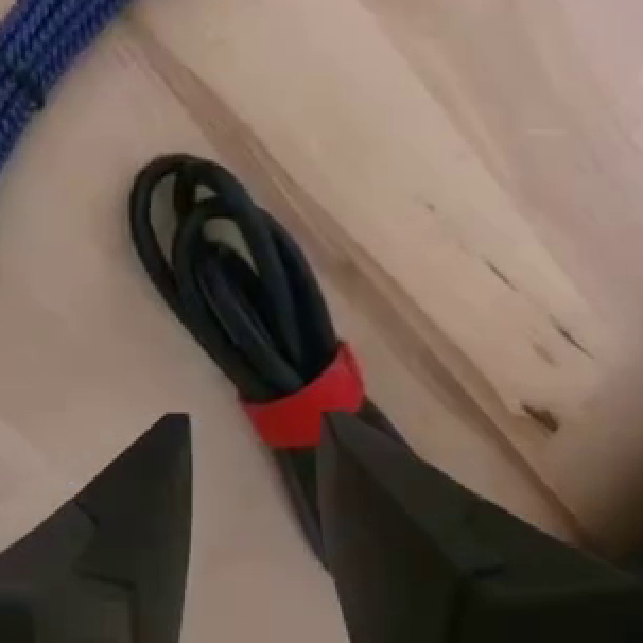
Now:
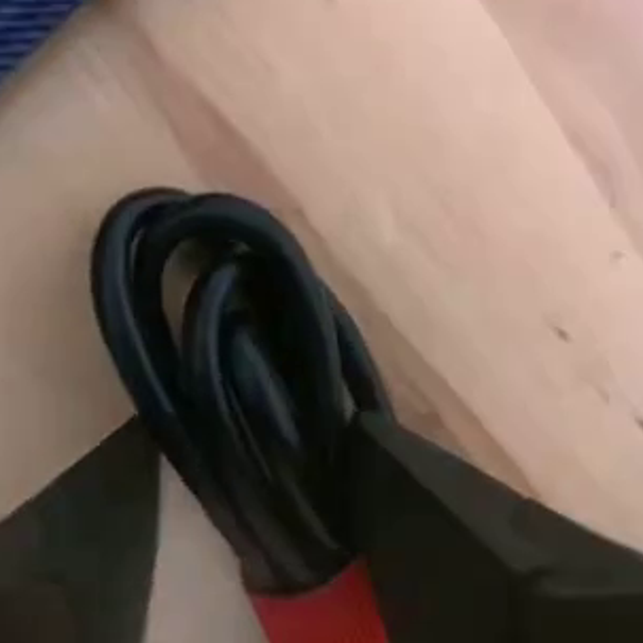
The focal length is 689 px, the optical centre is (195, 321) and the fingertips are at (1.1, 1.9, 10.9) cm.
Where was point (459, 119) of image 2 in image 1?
[349, 72]
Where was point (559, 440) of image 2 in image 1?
[437, 278]
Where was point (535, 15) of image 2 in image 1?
[390, 1]
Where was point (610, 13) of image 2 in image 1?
out of view
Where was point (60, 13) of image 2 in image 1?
[109, 17]
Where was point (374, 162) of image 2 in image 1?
[299, 103]
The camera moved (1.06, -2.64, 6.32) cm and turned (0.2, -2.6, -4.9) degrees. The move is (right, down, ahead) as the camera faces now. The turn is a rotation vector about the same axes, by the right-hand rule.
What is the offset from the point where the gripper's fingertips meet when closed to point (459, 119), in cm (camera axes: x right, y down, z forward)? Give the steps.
In image 1: (349, 72)
Lens distortion: small
Without the rotation = (349, 72) rotated by (-0.2, 2.6, 4.9) degrees = (403, 87)
Disparity in x = 403 − 459 = -56 px
Pixels from centre = 403 − 195 = 208 px
Depth = (focal length × move right − pixels from centre × move ahead) / disparity = (689 × 1.06 − 208 × 6.32) / (-56) = (730.34 − 1314.56) / (-56) = -584.22 / (-56) = 10.4 cm
Right of the camera = (x − centre x) × depth / focal length = (459 − 195) × 10.4 / 689 = 4.0 cm
Down from the camera = (y − centre y) × depth / focal length = (119 − 321) × 10.4 / 689 = -3.0 cm
Offset = (right, down, depth) − fingertips = (4.0, -3.0, 10.4) − (1.1, 1.9, 10.9) = (2.9, -4.9, -0.5) cm
Between the fingers? no
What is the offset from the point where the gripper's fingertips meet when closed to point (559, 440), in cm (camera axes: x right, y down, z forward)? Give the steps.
In image 1: (437, 278)
Lens distortion: small
Without the rotation = (437, 278) rotated by (-0.2, 2.6, 4.9) degrees = (475, 302)
Disparity in y = 302 − 440 = -138 px
Pixels from centre = 302 − 321 = -19 px
Depth = (focal length × move down − pixels from centre × move ahead) / disparity = (689 × (-2.64) − (-19) × 6.32) / (-138) = (-1818.96 − (-120.08)) / (-138) = -1698.88 / (-138) = 12.3 cm
Right of the camera = (x − centre x) × depth / focal length = (559 − 195) × 12.3 / 689 = 6.5 cm
Down from the camera = (y − centre y) × depth / focal length = (440 − 321) × 12.3 / 689 = 2.1 cm
Offset = (right, down, depth) − fingertips = (6.5, 2.1, 12.3) − (1.1, 1.9, 10.9) = (5.4, 0.2, 1.4) cm
Between the fingers? no
